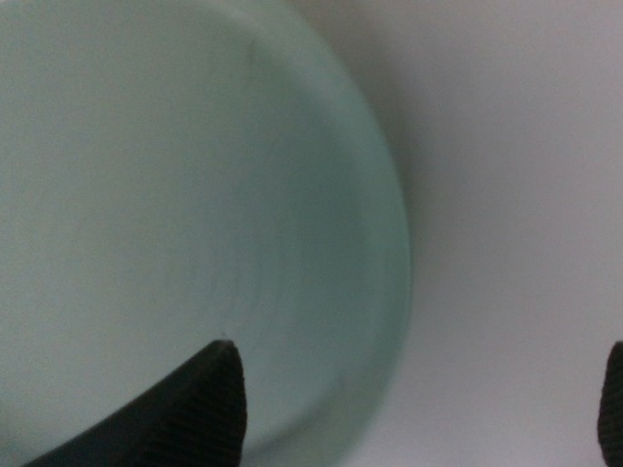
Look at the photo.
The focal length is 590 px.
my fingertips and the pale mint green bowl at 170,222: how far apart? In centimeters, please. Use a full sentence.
The distance separating the pale mint green bowl at 170,222 from the fingertips is 11.0 centimeters.

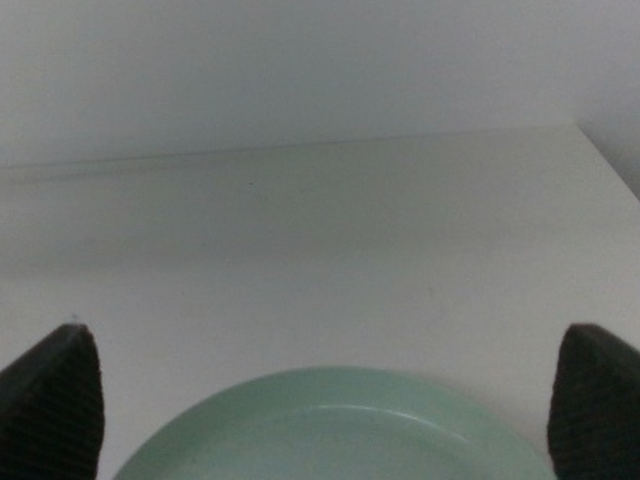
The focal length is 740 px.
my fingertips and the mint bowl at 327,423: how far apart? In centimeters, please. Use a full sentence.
The distance separating the mint bowl at 327,423 from the fingertips is 24.6 centimeters.

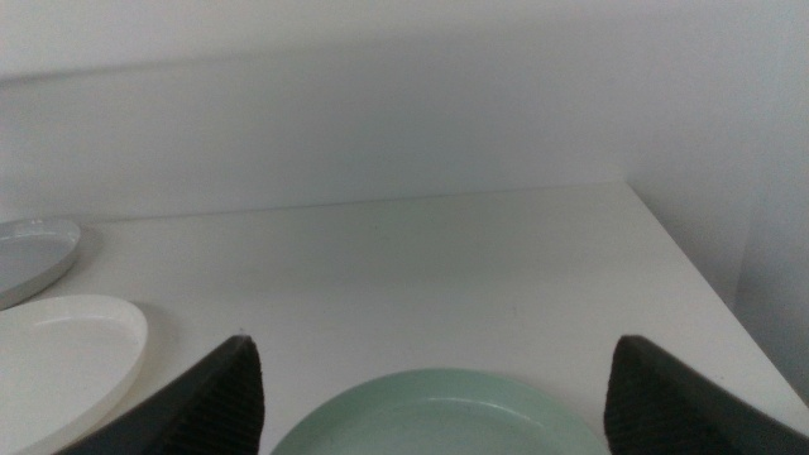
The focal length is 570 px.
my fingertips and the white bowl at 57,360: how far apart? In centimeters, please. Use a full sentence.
The distance separating the white bowl at 57,360 from the fingertips is 41.6 centimeters.

